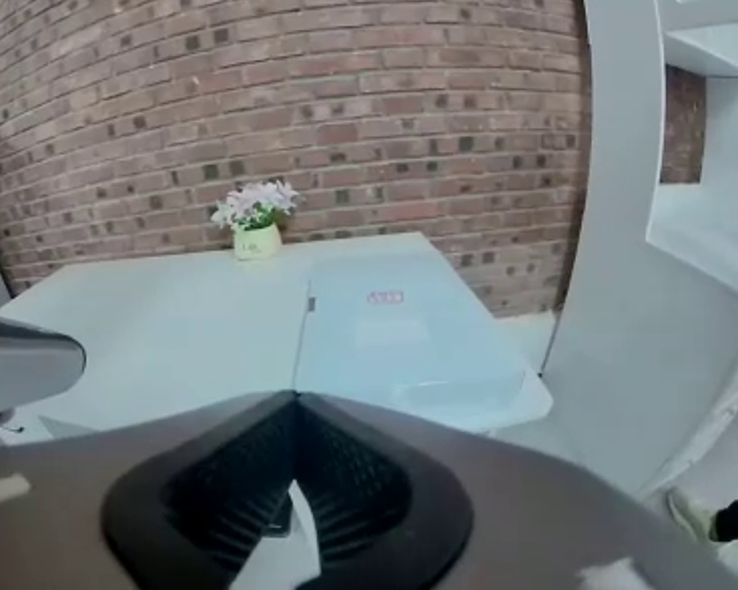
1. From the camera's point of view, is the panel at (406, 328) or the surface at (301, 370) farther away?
The panel at (406, 328)
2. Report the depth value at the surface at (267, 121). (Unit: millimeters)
Approx. 655 mm
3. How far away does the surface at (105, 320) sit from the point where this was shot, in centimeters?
Approx. 48.2 cm
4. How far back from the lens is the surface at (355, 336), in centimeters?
Approx. 37.7 cm
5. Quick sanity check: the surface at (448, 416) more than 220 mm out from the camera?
Yes
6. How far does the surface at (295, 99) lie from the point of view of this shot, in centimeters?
Approx. 64.1 cm
